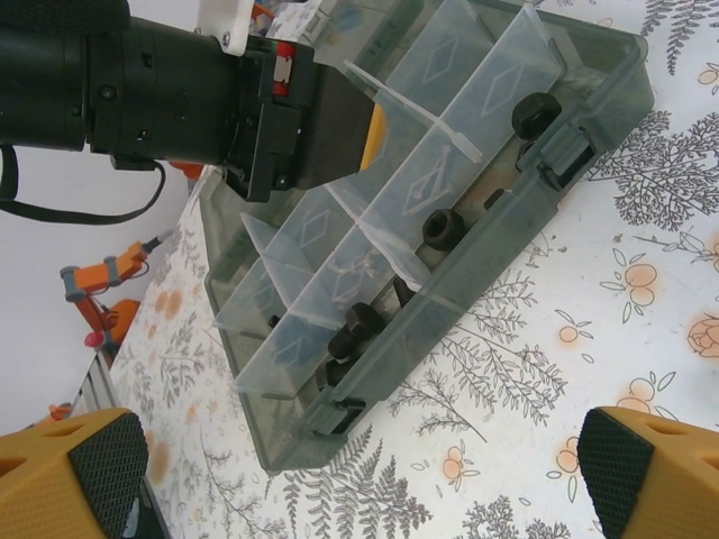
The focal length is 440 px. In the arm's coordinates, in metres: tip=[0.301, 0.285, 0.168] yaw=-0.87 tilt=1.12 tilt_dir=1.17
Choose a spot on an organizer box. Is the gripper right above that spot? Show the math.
Organizer box: at (461, 270)
Spot straight below the gripper: (596, 461)
Error right in the picture ≈ -0.032 m
Error up in the picture ≈ 0.090 m
Picture right, in the arm's axes = (cos(yaw), sin(yaw)) = (cos(-0.87), sin(-0.87)) = (0.645, -0.764)
Picture up, in the arm's axes = (-sin(yaw), cos(yaw)) = (0.764, 0.645)
Move = error right · picture right + error up · picture up = -0.032 · (0.645, -0.764) + 0.090 · (0.764, 0.645) = (0.048, 0.082) m
Goal = tip + move = (0.301, 0.285) + (0.048, 0.082) = (0.349, 0.367) m
Length of the move = √(0.048² + 0.082²) = 0.095 m
Lined up (within 0.02 m)? 0.095 ≥ 0.02, so no
